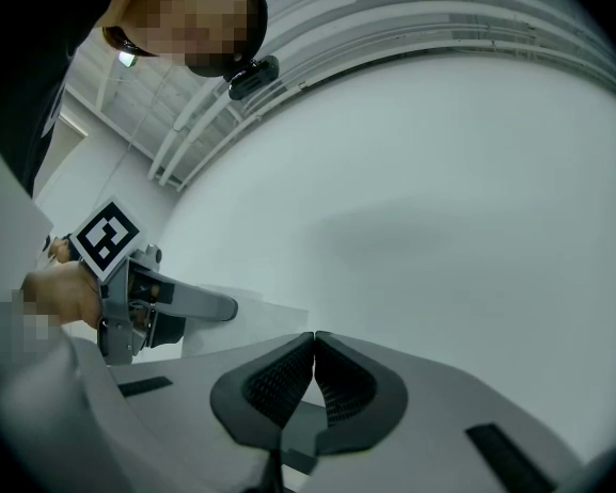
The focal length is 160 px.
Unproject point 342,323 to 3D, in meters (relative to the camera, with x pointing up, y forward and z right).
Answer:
(-0.094, 0.181, 0.041)

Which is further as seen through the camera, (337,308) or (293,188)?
(293,188)

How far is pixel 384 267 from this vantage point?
0.609ft

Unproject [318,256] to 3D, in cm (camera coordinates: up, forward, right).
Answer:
(-1.6, 24.5, 1.6)

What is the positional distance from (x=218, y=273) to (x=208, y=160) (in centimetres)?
168.5

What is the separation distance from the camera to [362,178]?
27.2cm

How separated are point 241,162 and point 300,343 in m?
0.90

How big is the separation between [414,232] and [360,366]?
0.18 metres

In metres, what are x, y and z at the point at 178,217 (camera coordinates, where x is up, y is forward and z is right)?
(0.240, 1.134, -1.067)

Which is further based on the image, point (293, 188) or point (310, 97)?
point (310, 97)

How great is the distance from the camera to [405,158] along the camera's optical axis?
9.55 inches

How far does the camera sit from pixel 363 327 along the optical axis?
0.17 metres

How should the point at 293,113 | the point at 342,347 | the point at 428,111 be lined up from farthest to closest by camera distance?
the point at 293,113
the point at 428,111
the point at 342,347

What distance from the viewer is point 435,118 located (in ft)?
0.81

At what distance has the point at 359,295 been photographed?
18.7cm

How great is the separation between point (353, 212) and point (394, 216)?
0.06 metres

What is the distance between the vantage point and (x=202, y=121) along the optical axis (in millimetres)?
1086

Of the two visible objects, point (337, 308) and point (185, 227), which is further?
point (185, 227)

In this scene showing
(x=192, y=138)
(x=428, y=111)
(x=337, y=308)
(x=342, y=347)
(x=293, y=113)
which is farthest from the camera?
(x=192, y=138)

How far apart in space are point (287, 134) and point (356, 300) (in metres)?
0.70

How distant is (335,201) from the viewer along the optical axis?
0.28m

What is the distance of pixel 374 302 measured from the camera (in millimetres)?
174

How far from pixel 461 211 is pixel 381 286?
0.15m
